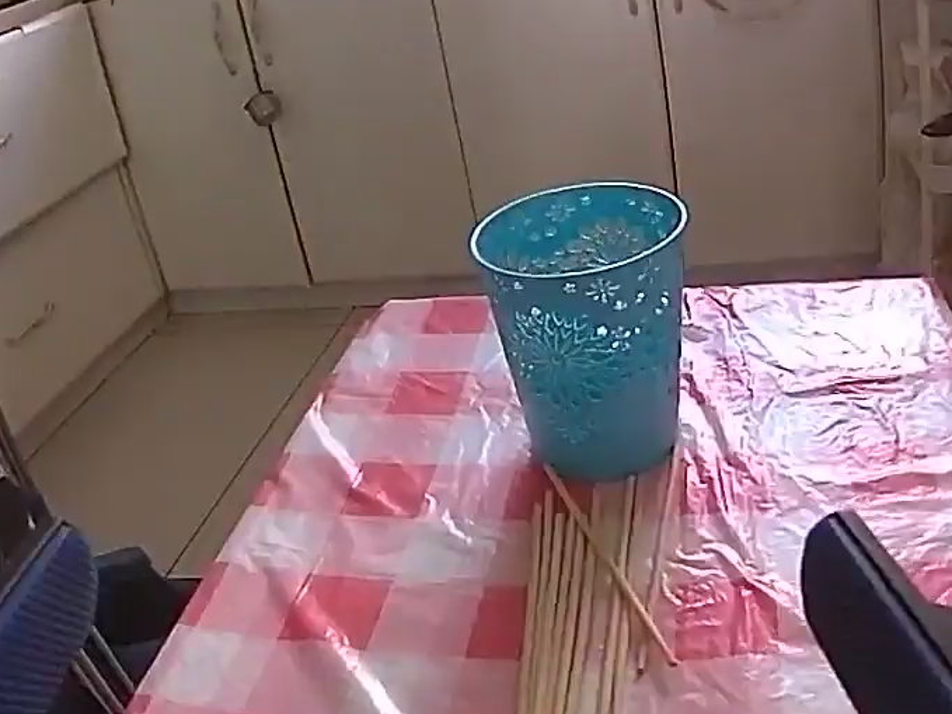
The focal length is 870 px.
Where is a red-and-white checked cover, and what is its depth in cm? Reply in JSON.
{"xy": [334, 692], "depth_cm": 41.8}
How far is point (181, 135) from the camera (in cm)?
166.8
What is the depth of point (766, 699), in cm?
35.9
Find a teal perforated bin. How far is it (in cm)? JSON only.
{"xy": [614, 355], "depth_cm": 49.2}
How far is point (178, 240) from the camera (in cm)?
180.2
